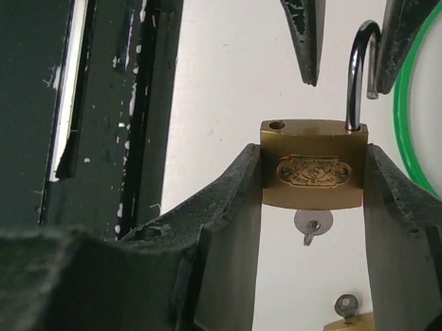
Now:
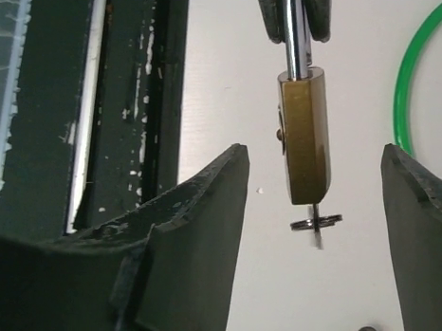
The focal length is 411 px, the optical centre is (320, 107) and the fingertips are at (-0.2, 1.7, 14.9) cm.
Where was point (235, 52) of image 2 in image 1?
[237, 7]
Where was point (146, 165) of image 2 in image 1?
[135, 118]
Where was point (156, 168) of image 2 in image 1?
[145, 121]
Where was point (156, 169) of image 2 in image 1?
[145, 122]
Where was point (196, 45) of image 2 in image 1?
out of view
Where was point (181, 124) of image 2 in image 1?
[175, 78]
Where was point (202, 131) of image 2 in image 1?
[197, 88]
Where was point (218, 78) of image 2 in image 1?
[217, 33]
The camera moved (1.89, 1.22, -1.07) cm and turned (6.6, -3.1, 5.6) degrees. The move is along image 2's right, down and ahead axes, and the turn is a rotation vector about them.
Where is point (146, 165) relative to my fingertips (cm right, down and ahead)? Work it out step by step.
Match in image 1: (135, 118)
Lens distortion: small
Without the rotation = (135, 118) rotated by (-6.6, 3.1, -5.6) degrees = (163, 182)
Parallax in x = 163 - 146 = 17 px
Pixels from centre = 163 - 320 = -157 px
Depth = (focal length * move right - pixels from centre * move ahead) / parallax = (411 * 1.89 - (-157) * (-1.07)) / 17 = (776.79 - 167.99) / 17 = 608.8 / 17 = 35.8 cm
Right of the camera: about -15.3 cm
Down from the camera: about 5.1 cm
Offset = (right, down, depth) - fingertips = (-15.3, 5.1, 35.8) - (-0.2, 1.7, 14.9) = (-15.1, 3.4, 20.9) cm
Between the fingers? no
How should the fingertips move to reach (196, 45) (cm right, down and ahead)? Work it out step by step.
Match in image 1: out of view, so can't triangulate
Depth by eye: about 37.9 cm
Right of the camera = (x - centre x) * depth / focal length = (196 - 320) * 37.9 / 411 = -11.4 cm
Down from the camera = (y - centre y) * depth / focal length = (45 - 107) * 37.9 / 411 = -5.7 cm
Offset = (right, down, depth) - fingertips = (-11.4, -5.7, 37.9) - (-0.2, 1.7, 14.9) = (-11.2, -7.4, 23.0) cm
Between the fingers? no
